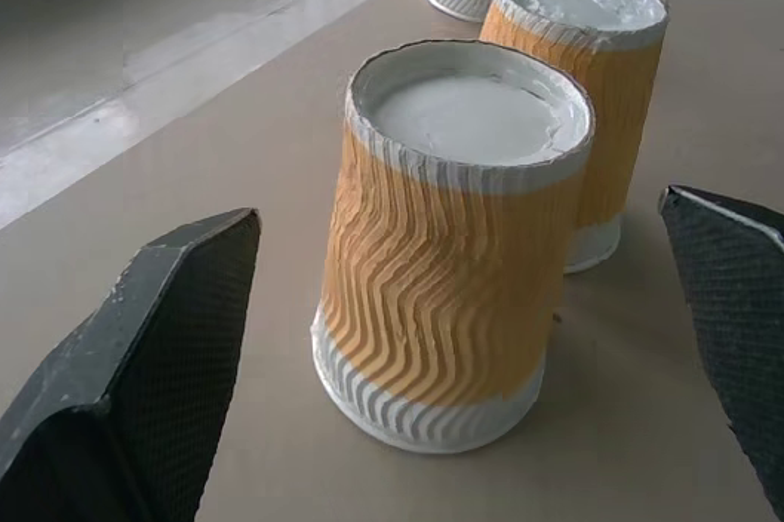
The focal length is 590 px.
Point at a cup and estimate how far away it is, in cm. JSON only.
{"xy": [469, 135], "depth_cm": 12.2}
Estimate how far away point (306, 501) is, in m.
0.131
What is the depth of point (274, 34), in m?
0.314
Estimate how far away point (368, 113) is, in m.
0.125
